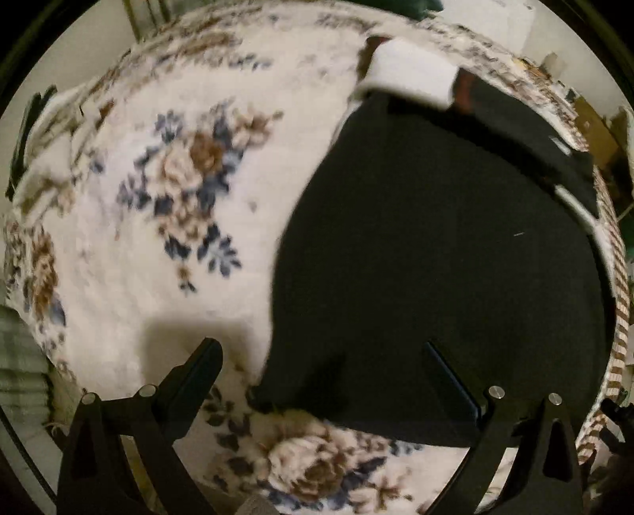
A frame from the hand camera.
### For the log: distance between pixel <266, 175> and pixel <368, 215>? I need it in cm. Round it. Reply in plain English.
The 3D distance between pixel <266, 175> and pixel <368, 215> comes to 9 cm.

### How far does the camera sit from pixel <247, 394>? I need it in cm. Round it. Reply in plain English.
The camera is separated from pixel <247, 394> by 16 cm.

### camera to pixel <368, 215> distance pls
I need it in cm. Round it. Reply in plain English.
The distance between the lens and pixel <368, 215> is 18 cm.

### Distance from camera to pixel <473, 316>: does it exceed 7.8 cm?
yes

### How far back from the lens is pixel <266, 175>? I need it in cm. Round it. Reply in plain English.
The camera sees pixel <266, 175> at a depth of 19 cm.

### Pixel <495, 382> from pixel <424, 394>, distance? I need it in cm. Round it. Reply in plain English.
The 3D distance between pixel <495, 382> and pixel <424, 394> comes to 7 cm.

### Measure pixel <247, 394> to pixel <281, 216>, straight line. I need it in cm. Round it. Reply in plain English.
The direct distance between pixel <247, 394> and pixel <281, 216> works out to 14 cm.

